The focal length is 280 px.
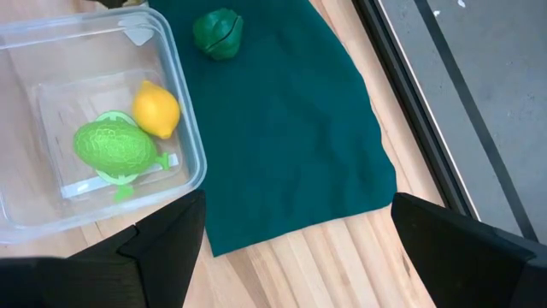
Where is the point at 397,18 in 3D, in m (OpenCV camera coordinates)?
(0.635, -0.687, 1.382)

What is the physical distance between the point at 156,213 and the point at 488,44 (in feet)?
6.332

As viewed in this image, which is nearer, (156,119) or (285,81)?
(156,119)

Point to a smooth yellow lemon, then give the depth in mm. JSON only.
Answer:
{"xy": [158, 109], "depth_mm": 261}

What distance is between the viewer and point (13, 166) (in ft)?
0.875

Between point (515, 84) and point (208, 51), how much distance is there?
184.1 centimetres

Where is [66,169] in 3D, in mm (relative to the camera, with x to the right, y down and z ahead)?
(-204, 14, 275)

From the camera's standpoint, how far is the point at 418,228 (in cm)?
9.2

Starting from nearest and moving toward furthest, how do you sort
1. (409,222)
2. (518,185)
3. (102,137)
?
(409,222) < (102,137) < (518,185)

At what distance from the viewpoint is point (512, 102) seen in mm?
1463

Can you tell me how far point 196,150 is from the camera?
25.2 centimetres

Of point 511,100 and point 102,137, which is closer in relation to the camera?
point 102,137

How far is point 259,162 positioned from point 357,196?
0.398ft

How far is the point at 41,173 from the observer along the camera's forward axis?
0.271 meters

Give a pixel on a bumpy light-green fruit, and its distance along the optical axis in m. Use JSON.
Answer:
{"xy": [114, 145], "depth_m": 0.242}

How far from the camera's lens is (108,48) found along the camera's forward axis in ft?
0.970

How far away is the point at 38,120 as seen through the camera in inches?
10.84

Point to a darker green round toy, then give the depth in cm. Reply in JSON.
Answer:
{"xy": [218, 35], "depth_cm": 28.1}

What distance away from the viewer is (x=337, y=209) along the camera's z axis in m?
0.320

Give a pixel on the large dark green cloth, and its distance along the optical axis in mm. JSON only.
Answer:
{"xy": [282, 121], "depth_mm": 320}

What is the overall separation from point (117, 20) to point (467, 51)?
169.7cm
